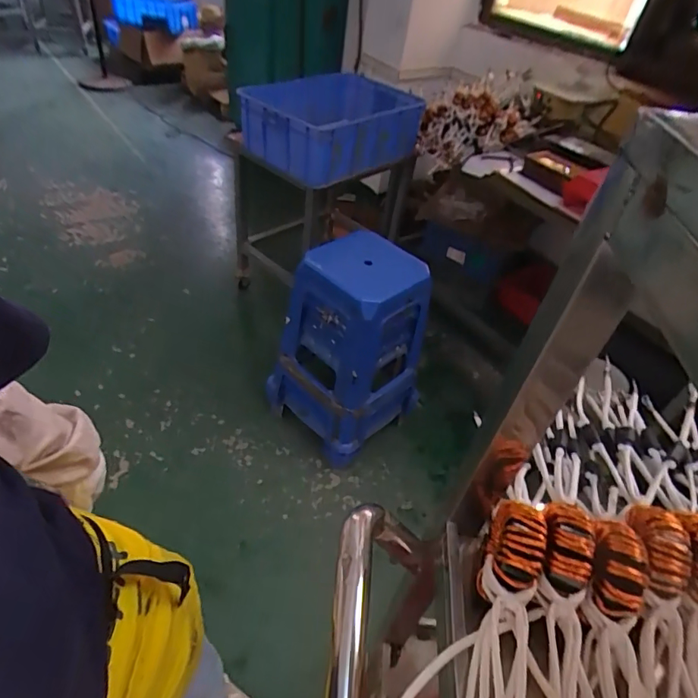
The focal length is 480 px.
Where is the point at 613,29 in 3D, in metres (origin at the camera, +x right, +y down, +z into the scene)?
(0.926, -1.120, 1.669)

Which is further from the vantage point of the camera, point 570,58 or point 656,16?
point 570,58

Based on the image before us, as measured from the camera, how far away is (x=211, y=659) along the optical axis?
86.9cm

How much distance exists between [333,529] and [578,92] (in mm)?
1852

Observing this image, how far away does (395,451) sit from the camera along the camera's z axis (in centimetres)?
183.6

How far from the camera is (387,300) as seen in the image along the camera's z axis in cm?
130.5

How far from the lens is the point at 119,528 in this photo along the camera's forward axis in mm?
519

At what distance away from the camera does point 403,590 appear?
0.721m

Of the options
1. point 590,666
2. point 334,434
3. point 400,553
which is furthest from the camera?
point 334,434

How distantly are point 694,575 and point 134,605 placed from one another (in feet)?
1.748

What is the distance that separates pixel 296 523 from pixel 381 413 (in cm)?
45.3

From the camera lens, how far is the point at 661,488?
0.540 meters

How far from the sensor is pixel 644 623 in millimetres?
424

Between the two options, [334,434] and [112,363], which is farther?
[112,363]

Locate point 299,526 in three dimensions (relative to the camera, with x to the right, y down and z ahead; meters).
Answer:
(-0.156, 0.556, 1.495)

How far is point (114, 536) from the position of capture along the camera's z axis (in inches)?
20.15

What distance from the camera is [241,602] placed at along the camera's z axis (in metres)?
1.289

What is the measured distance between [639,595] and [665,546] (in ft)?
0.193

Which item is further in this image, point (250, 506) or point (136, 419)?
point (136, 419)

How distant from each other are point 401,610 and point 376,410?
911mm

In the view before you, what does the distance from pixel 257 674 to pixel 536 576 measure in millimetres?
1057

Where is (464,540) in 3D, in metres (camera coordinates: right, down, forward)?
(0.126, 0.208, 0.519)

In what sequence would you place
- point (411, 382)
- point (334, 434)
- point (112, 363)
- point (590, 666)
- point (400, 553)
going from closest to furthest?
point (590, 666) → point (400, 553) → point (334, 434) → point (411, 382) → point (112, 363)
